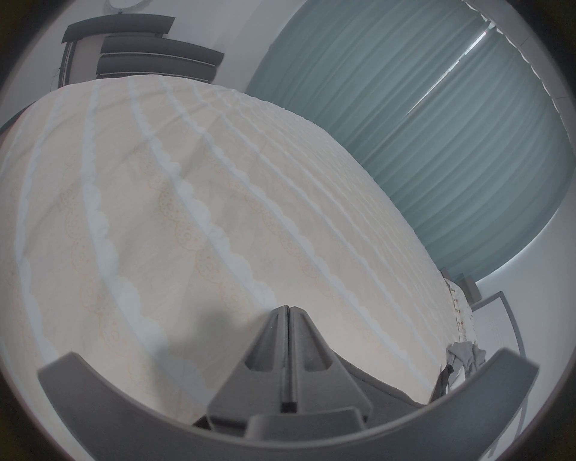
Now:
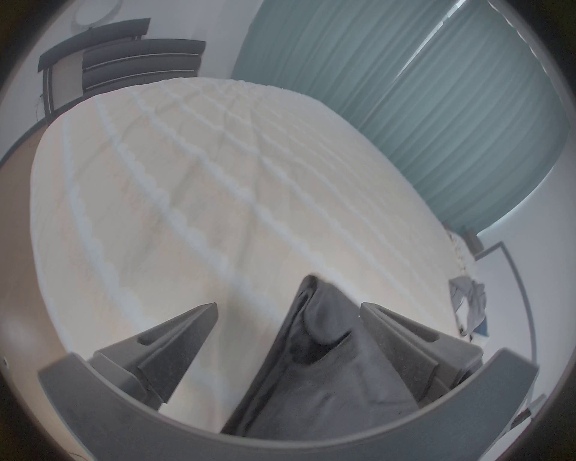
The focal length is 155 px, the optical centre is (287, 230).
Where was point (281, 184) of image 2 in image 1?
[191, 235]
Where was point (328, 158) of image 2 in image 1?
[312, 191]
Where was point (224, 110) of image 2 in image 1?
[182, 113]
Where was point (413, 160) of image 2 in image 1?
[416, 201]
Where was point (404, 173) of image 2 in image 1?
[406, 214]
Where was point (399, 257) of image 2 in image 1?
[395, 351]
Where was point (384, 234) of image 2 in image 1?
[380, 318]
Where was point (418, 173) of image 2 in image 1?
[420, 215]
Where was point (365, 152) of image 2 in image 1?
[367, 188]
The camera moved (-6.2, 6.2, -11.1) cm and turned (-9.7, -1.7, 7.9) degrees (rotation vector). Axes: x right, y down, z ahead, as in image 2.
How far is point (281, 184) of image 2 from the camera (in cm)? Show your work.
In image 1: (191, 235)
Lens distortion: too large to triangulate
Estimated depth ≈ 22.0 cm
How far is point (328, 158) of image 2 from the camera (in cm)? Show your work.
In image 1: (312, 191)
Lens distortion: too large to triangulate
Estimated depth ≈ 35.3 cm
